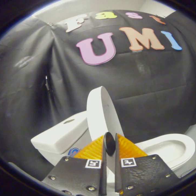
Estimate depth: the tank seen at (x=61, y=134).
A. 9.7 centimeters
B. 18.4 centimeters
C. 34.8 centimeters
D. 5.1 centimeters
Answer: B
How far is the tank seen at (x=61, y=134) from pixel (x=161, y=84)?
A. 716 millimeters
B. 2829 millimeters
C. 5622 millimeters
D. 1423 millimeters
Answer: A
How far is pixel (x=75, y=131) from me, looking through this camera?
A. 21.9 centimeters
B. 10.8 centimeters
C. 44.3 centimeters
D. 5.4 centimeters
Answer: A
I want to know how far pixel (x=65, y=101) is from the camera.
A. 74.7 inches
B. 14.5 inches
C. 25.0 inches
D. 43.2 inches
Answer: C
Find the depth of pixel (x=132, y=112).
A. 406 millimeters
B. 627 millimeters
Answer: B
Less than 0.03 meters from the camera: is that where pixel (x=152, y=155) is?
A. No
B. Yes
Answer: A
